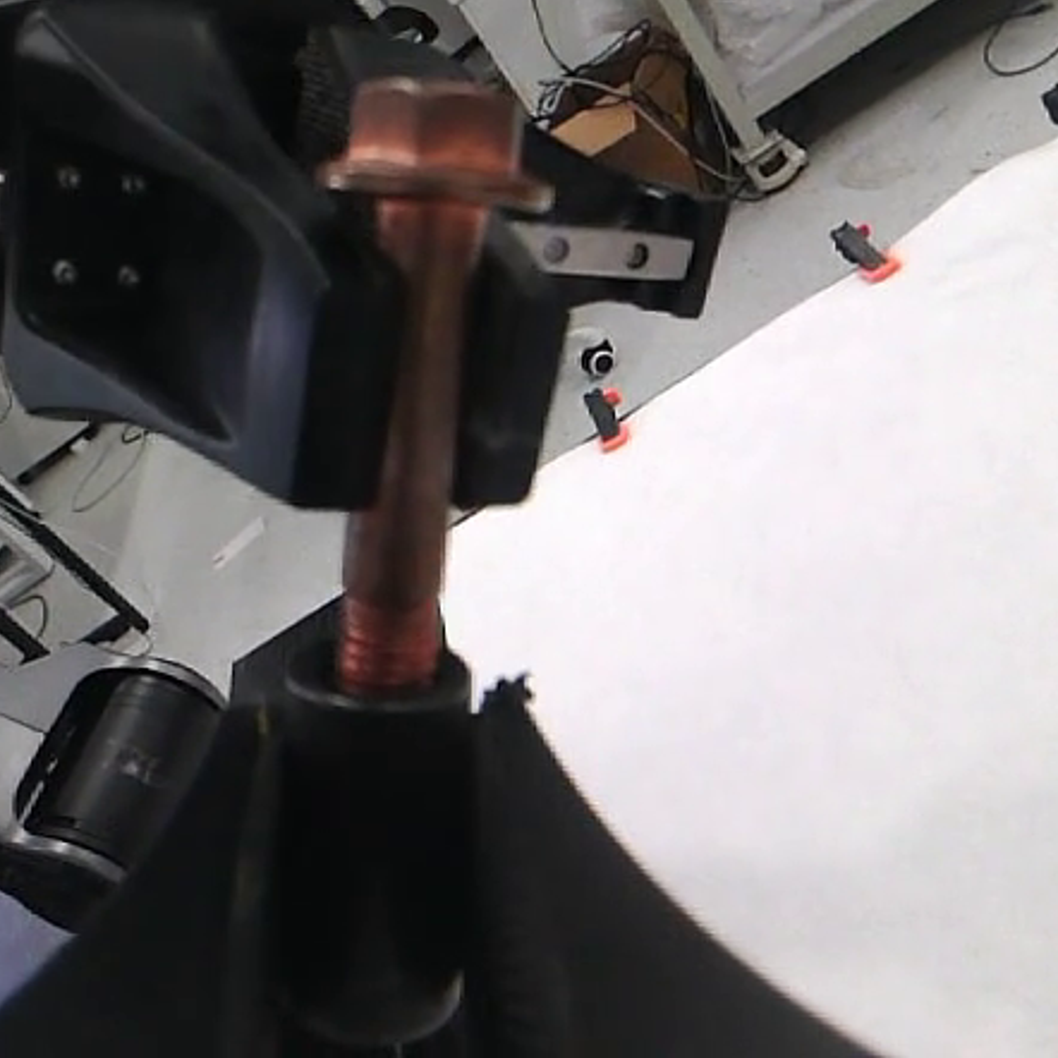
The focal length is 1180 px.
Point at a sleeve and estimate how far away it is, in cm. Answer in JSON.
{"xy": [377, 865], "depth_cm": 10.1}
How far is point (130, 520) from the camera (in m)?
3.42
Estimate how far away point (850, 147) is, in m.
2.33
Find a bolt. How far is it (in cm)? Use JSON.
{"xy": [410, 386], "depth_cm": 10.0}
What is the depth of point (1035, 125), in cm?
199.6
